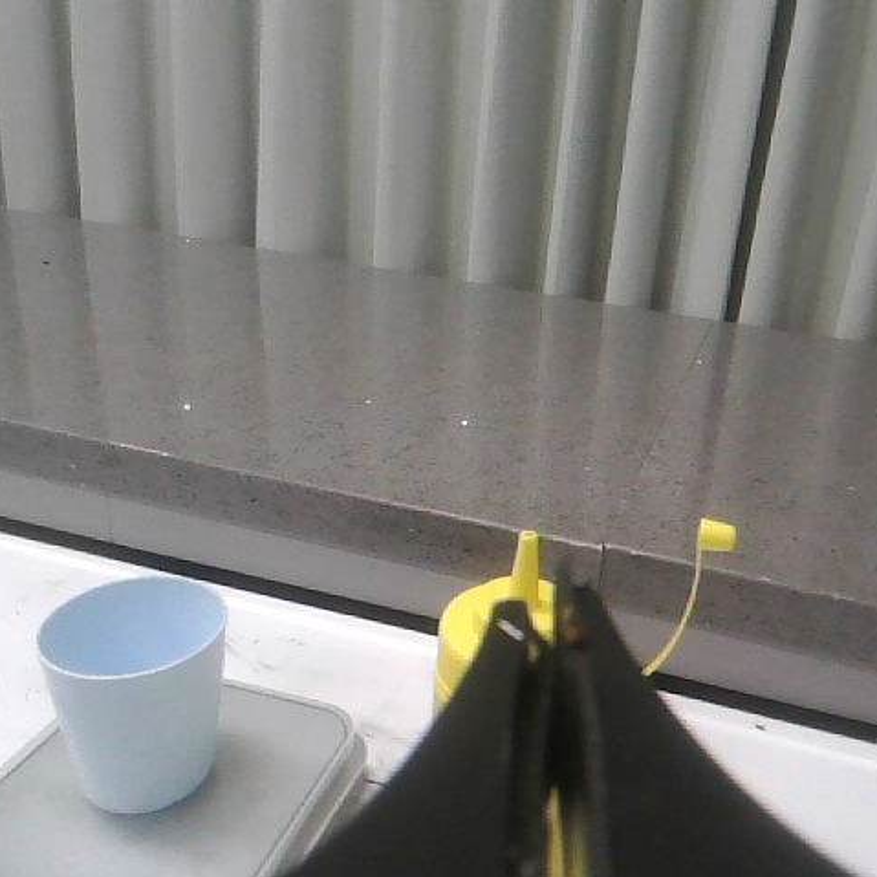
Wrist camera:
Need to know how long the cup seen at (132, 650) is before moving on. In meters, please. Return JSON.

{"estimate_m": 0.099}

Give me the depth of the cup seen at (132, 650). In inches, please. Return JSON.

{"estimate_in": 16.2}

